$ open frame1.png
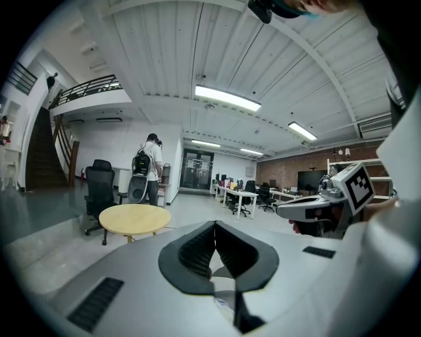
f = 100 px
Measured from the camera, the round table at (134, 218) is 0.60 metres away.
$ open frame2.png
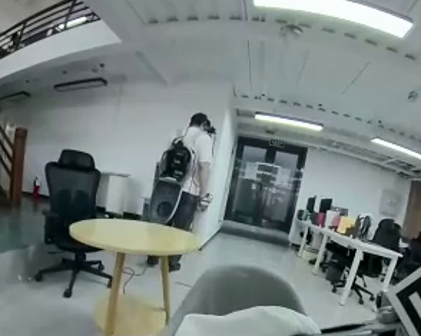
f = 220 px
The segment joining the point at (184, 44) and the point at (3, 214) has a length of 3.32 metres.
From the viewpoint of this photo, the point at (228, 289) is 0.46 metres away.
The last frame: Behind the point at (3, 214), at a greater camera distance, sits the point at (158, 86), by 1.67 metres.
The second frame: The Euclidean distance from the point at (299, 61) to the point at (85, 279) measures 3.51 metres.
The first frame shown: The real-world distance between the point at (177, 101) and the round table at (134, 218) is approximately 2.46 metres.
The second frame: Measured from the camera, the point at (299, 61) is 2.79 metres away.
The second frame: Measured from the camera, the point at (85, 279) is 1.54 metres away.
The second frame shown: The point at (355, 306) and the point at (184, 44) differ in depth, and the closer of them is the point at (355, 306).
